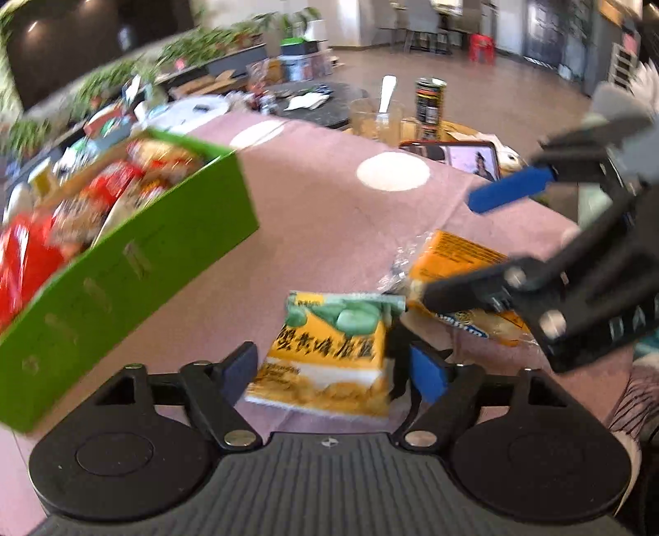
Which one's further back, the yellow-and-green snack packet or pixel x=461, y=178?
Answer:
pixel x=461, y=178
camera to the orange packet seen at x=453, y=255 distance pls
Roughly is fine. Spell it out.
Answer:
fifteen centimetres
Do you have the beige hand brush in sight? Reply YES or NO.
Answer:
NO
